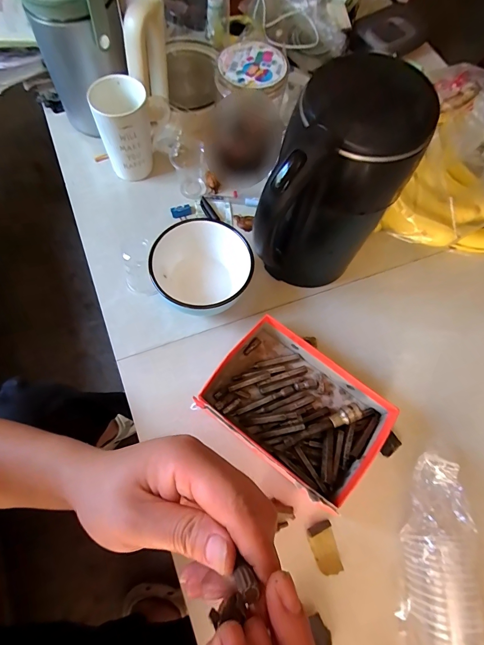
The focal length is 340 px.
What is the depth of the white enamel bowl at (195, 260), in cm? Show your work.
Edge pixels: (148, 266), (254, 266)
True size ≈ 15.4 cm
Size in the image = 254 - 148 = 106 px
Depth = focal length × true size / size in the image = 340 × 15.4 / 106 = 49.4 cm
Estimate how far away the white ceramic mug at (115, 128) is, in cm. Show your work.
Edge pixels: (109, 75), (143, 180)
True size ≈ 17.8 cm
Size in the image = √((143 - 109)² + (180 - 75)²) = 110 px
Depth = focal length × true size / size in the image = 340 × 17.8 / 110 = 55.0 cm
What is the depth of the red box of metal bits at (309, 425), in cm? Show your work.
Edge pixels: (225, 357), (369, 465)
True size ≈ 23.3 cm
Size in the image = √((369 - 225)² + (465 - 357)²) = 180 px
Depth = focal length × true size / size in the image = 340 × 23.3 / 180 = 44.0 cm
